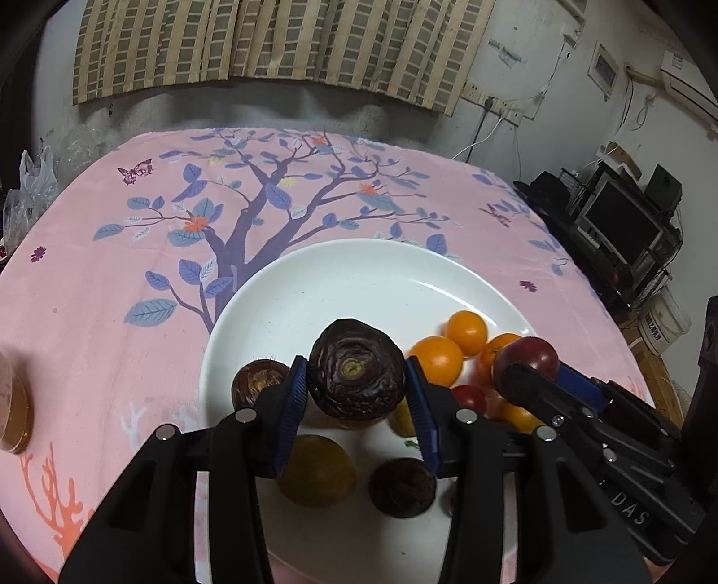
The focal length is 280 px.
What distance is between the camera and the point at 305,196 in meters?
0.319

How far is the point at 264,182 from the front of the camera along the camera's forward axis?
31.9 cm

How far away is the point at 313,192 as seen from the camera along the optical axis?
1.076 ft

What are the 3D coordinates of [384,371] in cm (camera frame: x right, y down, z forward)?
(1.2, 3.1, 11.0)

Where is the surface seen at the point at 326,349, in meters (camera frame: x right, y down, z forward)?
(-0.012, 0.022, 0.114)

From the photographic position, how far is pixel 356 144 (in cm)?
48.7

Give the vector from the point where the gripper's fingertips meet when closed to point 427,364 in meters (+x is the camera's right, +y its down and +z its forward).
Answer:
(0.045, 0.007, 0.032)

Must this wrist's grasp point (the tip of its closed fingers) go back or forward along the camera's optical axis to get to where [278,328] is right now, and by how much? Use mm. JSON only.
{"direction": "forward", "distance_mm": 51}

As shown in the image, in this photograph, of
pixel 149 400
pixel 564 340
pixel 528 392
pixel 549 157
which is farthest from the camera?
pixel 549 157

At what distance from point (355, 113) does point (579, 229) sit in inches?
42.15

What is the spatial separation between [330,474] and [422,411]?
55mm

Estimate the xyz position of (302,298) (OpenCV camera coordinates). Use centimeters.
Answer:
(-3.8, 0.2, 20.1)

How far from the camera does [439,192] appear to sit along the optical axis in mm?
445

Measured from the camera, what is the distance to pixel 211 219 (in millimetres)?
251

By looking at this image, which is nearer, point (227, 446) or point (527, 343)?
point (227, 446)

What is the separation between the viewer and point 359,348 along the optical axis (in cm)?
11.4

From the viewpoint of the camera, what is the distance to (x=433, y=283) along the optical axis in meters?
0.242

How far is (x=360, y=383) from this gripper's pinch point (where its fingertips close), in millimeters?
24

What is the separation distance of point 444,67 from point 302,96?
0.494 metres

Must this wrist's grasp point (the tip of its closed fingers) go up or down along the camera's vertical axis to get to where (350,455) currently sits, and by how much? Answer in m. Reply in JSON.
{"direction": "down", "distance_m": 0.058}

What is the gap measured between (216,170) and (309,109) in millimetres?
691

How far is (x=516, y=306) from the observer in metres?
0.284

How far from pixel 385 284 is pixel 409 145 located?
3.149 feet

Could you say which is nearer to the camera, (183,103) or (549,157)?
(183,103)

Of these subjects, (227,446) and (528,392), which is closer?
(227,446)

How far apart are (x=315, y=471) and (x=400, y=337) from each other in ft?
0.417

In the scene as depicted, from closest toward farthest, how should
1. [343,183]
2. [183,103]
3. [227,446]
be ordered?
1. [227,446]
2. [343,183]
3. [183,103]
